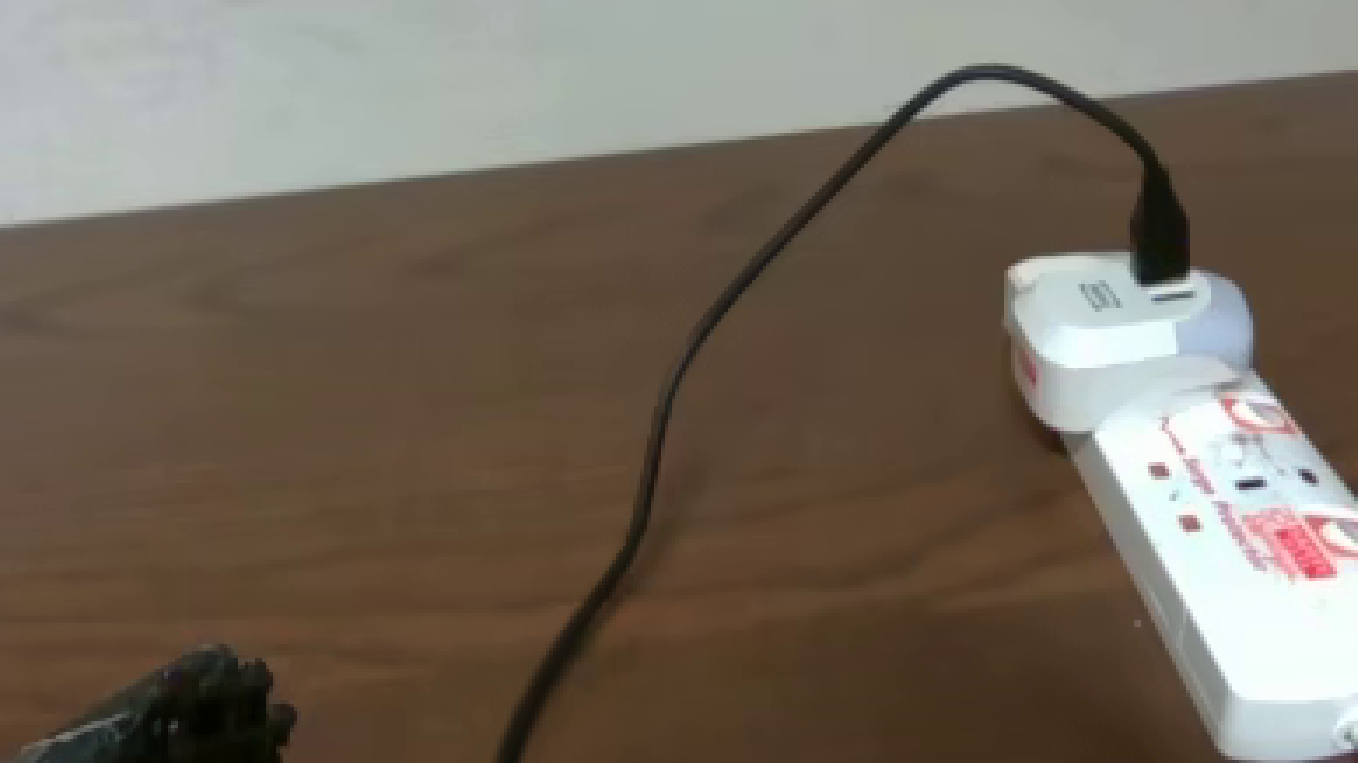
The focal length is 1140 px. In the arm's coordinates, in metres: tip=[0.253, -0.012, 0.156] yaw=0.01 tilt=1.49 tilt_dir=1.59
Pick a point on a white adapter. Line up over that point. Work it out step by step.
White adapter: pixel (1114, 327)
Going straight down, the gripper lands: below the image
Error right in the image ≈ 0.086 m
Error up in the image ≈ 0.223 m
Image right, in the arm's axes = (cos(yaw), sin(yaw)) = (cos(0.01), sin(0.01)) = (1.000, 0.010)
Image up, in the arm's axes = (-sin(yaw), cos(yaw)) = (-0.010, 1.000)
Move = error right × image right + error up × image up = 0.086 × (1.000, 0.010) + 0.223 × (-0.010, 1.000) = (0.084, 0.224) m
New position = tip + move = (0.253, -0.012) + (0.084, 0.224) = (0.337, 0.212) m
Distance to move = √(0.084² + 0.224²) = 0.239 m
Lined up before the move (within 0.02 m)? 0.239 ≥ 0.02, so no
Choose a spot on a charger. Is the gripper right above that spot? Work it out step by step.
Charger: pixel (642, 484)
Going straight down, the gripper lands: below the image
Error right in the image ≈ -0.061 m
Error up in the image ≈ 0.225 m
Image right, in the arm's axes = (cos(yaw), sin(yaw)) = (cos(0.01), sin(0.01)) = (1.000, 0.010)
Image up, in the arm's axes = (-sin(yaw), cos(yaw)) = (-0.010, 1.000)
Move = error right × image right + error up × image up = -0.061 × (1.000, 0.010) + 0.225 × (-0.010, 1.000) = (-0.063, 0.224) m
New position = tip + move = (0.253, -0.012) + (-0.063, 0.224) = (0.190, 0.212) m
Distance to move = √((-0.063)² + 0.224²) = 0.233 m
Lined up (within 0.02 m)? 0.233 ≥ 0.02, so no
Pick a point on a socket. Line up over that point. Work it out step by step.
Socket: pixel (1254, 537)
Going straight down, the gripper lands: below the image
Error right in the image ≈ 0.111 m
Error up in the image ≈ 0.164 m
Image right, in the arm's axes = (cos(yaw), sin(yaw)) = (cos(0.01), sin(0.01)) = (1.000, 0.010)
Image up, in the arm's axes = (-sin(yaw), cos(yaw)) = (-0.010, 1.000)
Move = error right × image right + error up × image up = 0.111 × (1.000, 0.010) + 0.164 × (-0.010, 1.000) = (0.109, 0.165) m
New position = tip + move = (0.253, -0.012) + (0.109, 0.165) = (0.362, 0.153) m
Distance to move = √(0.109² + 0.165²) = 0.198 m
Lined up before the move (within 0.02 m)? 0.198 ≥ 0.02, so no
